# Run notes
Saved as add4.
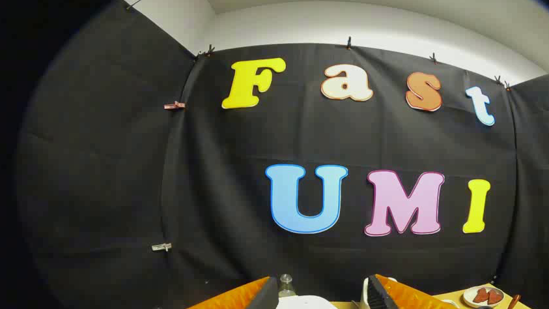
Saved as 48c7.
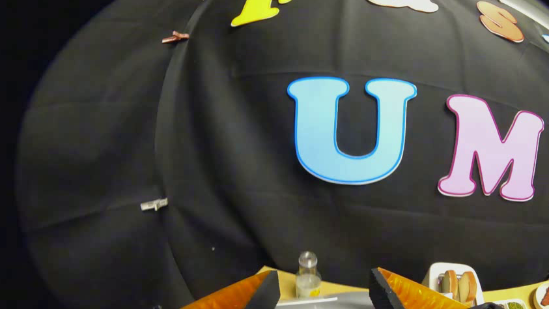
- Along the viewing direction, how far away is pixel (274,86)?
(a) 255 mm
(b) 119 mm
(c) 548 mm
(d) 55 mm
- c
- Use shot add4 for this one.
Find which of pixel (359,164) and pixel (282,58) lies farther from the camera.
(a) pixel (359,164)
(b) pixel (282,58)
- b
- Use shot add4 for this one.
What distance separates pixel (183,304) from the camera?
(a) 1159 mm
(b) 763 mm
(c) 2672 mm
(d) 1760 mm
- b
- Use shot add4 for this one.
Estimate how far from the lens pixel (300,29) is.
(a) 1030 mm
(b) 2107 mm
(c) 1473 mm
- a
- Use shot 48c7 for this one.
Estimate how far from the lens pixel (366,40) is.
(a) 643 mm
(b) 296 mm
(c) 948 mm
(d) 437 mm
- d
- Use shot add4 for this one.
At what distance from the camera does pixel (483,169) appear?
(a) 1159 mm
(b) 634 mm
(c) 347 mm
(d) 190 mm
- b
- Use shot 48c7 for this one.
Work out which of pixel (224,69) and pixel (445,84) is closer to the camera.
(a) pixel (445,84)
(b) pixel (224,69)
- a
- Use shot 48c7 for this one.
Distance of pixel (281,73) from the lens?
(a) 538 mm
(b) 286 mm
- a
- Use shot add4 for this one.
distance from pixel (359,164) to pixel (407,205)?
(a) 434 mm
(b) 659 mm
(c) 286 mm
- c
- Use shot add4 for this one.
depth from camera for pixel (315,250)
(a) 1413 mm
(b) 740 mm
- b
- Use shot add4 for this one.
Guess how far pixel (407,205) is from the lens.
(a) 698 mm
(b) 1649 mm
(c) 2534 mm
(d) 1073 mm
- a
